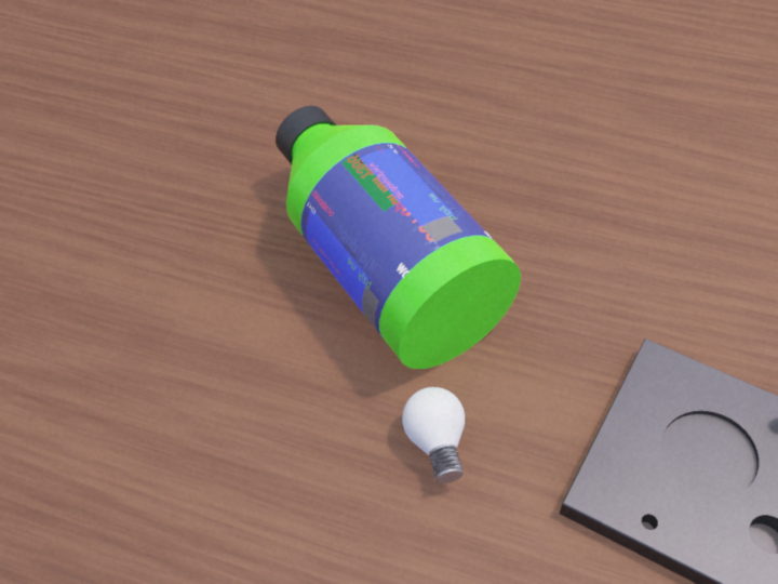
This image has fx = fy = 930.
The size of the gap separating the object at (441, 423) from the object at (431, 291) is 0.013 metres.
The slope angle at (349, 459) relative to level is 0 degrees.
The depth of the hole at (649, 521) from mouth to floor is 0.009 metres.
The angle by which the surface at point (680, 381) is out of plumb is 90 degrees.
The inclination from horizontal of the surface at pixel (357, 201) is 27 degrees.
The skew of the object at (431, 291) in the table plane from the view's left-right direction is 57 degrees.
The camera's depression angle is 54 degrees.
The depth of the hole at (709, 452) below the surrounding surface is 0.003 metres.
